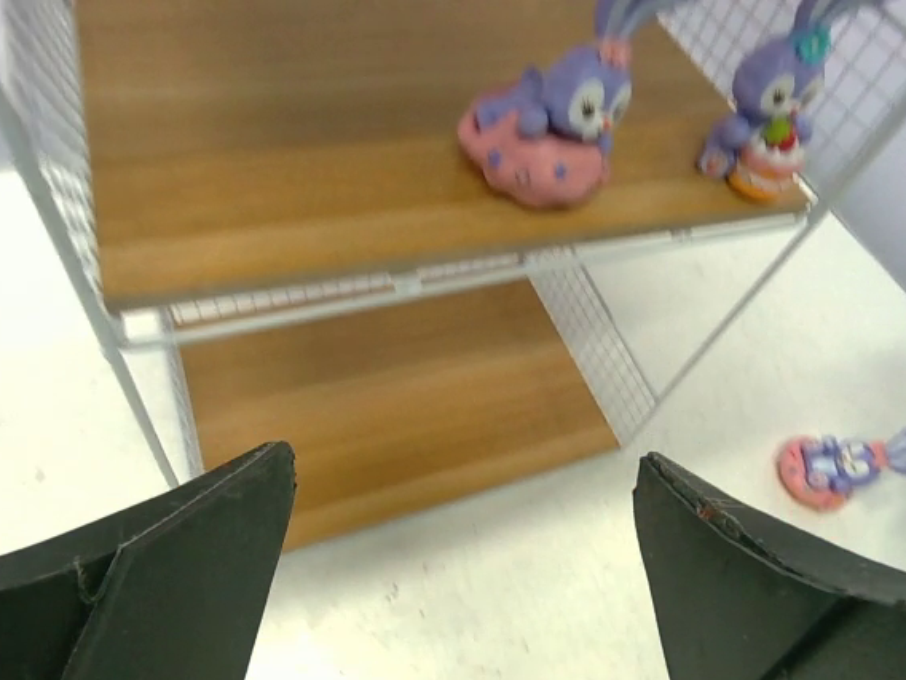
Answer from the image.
[request] how far ahead of the gripper tips is the paler purple figurine at <753, 150> along its axis
Give it in centimetres.
[reply] The paler purple figurine at <753, 150> is 16.3 cm ahead.
[request] how far ahead of the gripper tips is the purple bunny at <576, 99> along its axis
Give it in centimetres.
[reply] The purple bunny at <576, 99> is 12.7 cm ahead.
[request] how far ahead of the gripper tips is the bottom board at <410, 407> along its axis
Give it in centimetres.
[reply] The bottom board is 19.7 cm ahead.
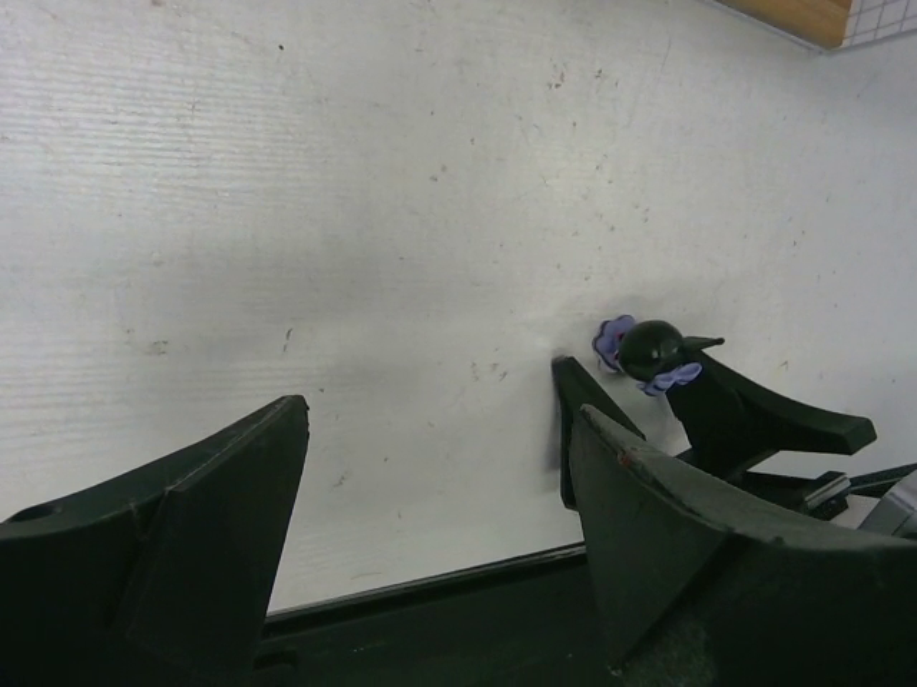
[request] how far ahead of the gripper tips is the small dark blue-purple plastic figurine along its axis
Give it in centimetres.
[reply] The small dark blue-purple plastic figurine is 10.2 cm ahead.
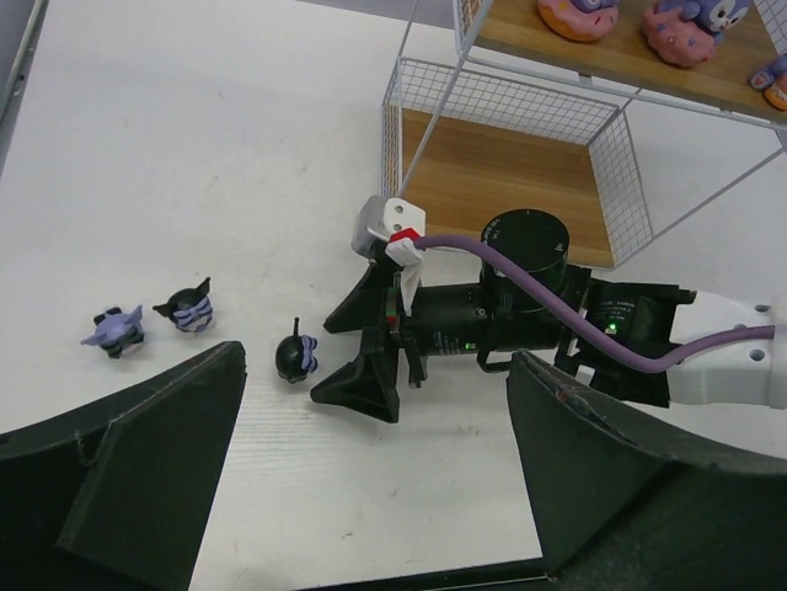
[request] how far ahead of the gripper tips is the dark figurine at <296, 362> along its axis
Give it in centimetres.
[reply] The dark figurine at <296, 362> is 13.3 cm ahead.
